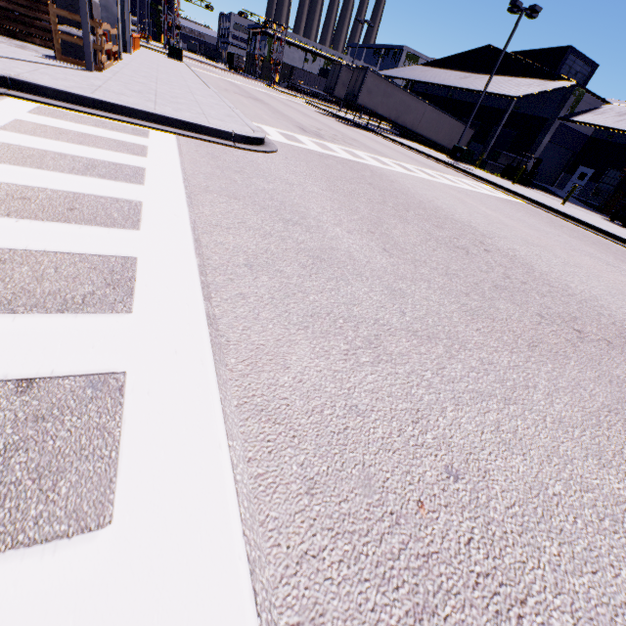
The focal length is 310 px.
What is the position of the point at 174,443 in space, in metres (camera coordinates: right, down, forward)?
(-0.72, 0.68, 1.63)

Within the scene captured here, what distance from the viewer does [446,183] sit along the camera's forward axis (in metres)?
14.1

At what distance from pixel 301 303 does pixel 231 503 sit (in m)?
1.85

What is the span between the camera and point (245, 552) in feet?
4.43

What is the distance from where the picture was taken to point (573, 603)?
155 cm

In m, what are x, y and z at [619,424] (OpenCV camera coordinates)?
(2.81, 1.03, 2.87)

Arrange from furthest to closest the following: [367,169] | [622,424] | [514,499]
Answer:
[367,169], [622,424], [514,499]

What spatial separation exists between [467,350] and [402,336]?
2.35 ft

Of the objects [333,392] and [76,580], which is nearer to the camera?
[76,580]

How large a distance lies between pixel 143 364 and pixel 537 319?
189 inches

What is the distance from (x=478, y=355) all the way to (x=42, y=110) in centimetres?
835

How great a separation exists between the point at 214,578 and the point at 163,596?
18cm

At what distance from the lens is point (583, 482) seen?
86.3 inches

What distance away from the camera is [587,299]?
5723 mm

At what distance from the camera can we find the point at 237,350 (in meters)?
2.29

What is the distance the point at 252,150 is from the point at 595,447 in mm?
8452

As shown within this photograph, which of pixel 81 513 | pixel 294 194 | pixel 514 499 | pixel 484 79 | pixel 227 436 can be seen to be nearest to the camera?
pixel 81 513

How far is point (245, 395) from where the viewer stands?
6.54ft

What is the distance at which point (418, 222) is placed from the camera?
686 centimetres

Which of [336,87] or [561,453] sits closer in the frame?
[561,453]

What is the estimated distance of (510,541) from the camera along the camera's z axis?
1711mm

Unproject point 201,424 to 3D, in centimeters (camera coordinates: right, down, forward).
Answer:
(-62, 62, 176)

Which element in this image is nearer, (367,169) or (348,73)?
(367,169)
